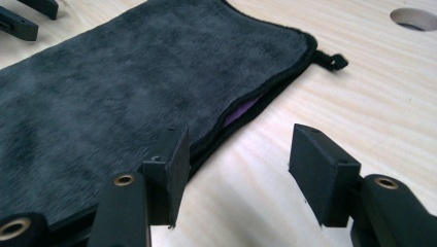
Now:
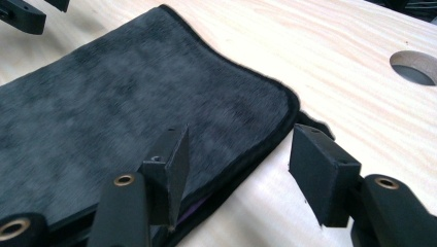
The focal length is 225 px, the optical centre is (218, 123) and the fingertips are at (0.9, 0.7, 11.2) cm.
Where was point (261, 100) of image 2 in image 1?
[285, 41]
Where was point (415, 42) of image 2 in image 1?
[412, 2]
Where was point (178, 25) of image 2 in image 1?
out of view
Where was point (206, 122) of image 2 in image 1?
[242, 58]
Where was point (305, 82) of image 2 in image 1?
[319, 33]
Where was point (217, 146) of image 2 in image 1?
[253, 72]
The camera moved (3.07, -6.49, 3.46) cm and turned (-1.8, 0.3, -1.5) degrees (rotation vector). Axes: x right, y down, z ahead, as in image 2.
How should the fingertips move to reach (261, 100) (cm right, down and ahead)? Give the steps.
Same point in image 1: (285, 41)
Lens distortion: small
Corrected for the turn = (285, 41) rotated by (1.8, -0.3, 1.5) degrees = (287, 35)
Shift in y = 35 − 100 = -65 px
Pixels from centre = 35 − 123 = -88 px
Depth = (focal length × move down − pixels from centre × move ahead) / shift = (225 × (-6.49) − (-88) × 3.46) / (-65) = (-1460.25 − (-304.48)) / (-65) = -1155.77 / (-65) = 17.8 cm
Right of the camera = (x − centre x) × depth / focal length = (261 − 218) × 17.8 / 225 = 3.4 cm
Down from the camera = (y − centre y) × depth / focal length = (100 − 123) × 17.8 / 225 = -1.8 cm
Offset = (right, down, depth) − fingertips = (3.4, -1.8, 17.8) − (0.9, 0.7, 11.2) = (2.5, -2.5, 6.6) cm
Would the fingertips close on that exact spot? no
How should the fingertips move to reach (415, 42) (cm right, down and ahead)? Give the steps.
Same point in image 1: (412, 2)
Lens distortion: small
Corrected for the turn = (412, 2) rotated by (1.8, -0.3, 1.5) degrees = (417, -1)
Shift in y = -1 − 42 = -43 px
Pixels from centre = -1 − 123 = -124 px
Depth = (focal length × move down − pixels from centre × move ahead) / shift = (225 × (-6.49) − (-124) × 3.46) / (-43) = (-1460.25 − (-429.04)) / (-43) = -1031.21 / (-43) = 24.0 cm
Right of the camera ≈ 21.3 cm
Down from the camera ≈ -8.7 cm
Offset = (right, down, depth) − fingertips = (21.3, -8.7, 24.0) − (0.9, 0.7, 11.2) = (20.4, -9.4, 12.8) cm
Would the fingertips close on that exact spot? no
